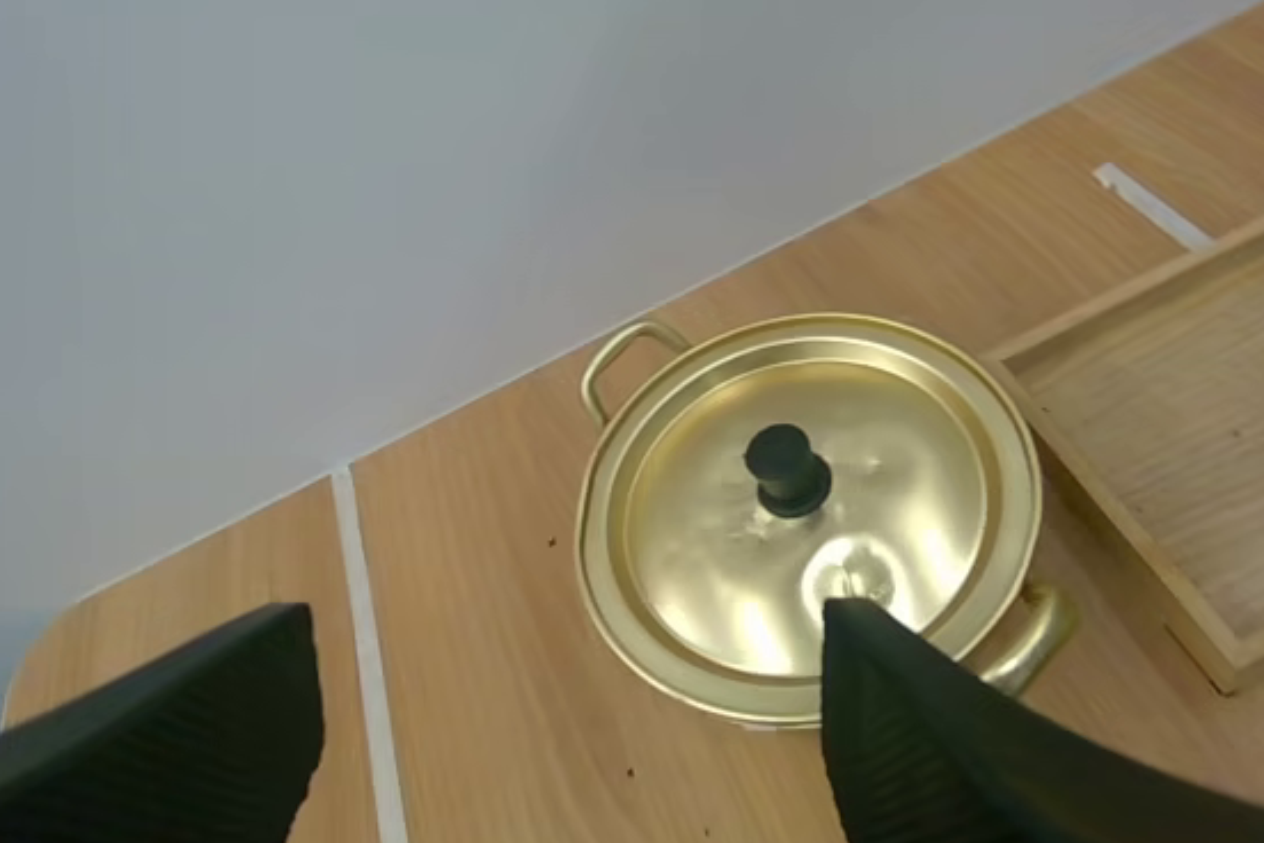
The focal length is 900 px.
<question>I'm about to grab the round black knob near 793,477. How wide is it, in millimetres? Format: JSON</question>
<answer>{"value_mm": 22}</answer>
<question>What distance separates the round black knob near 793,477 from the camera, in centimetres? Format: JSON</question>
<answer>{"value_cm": 30.2}</answer>
